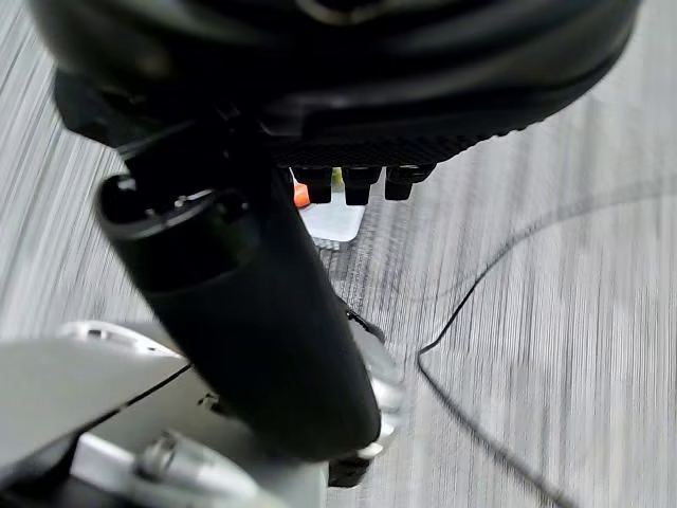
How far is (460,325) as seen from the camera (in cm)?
59.2

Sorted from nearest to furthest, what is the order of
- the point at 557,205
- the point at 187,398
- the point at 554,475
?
the point at 187,398 < the point at 554,475 < the point at 557,205

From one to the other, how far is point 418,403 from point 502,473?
0.17 metres

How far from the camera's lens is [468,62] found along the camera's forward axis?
0.152 ft

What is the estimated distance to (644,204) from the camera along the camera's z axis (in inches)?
24.32

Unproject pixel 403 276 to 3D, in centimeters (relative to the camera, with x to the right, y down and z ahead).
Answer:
(12.8, 2.4, 61.7)

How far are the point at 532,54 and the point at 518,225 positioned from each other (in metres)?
0.67

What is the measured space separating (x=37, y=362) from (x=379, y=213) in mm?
576

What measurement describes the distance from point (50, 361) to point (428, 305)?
55.5 centimetres

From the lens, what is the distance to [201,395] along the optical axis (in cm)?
13.0

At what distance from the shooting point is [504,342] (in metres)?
0.58

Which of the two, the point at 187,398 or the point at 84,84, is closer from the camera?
the point at 84,84

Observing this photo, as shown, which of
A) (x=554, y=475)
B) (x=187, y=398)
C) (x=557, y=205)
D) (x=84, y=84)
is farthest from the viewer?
(x=557, y=205)

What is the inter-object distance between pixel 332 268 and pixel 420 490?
412 mm

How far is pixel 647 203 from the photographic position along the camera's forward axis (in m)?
0.62

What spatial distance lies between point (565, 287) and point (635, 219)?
0.652 feet

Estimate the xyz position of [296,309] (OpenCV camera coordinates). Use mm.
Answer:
(-8, 9, 62)

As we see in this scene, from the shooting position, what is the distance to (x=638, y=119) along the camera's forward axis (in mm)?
653

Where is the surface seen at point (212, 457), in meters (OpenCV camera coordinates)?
(-0.037, 0.057, 0.094)

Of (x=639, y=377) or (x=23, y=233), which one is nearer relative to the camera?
(x=639, y=377)

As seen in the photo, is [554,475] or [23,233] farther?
[23,233]

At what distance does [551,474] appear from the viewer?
1.735 feet

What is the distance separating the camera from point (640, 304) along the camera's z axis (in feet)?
1.91
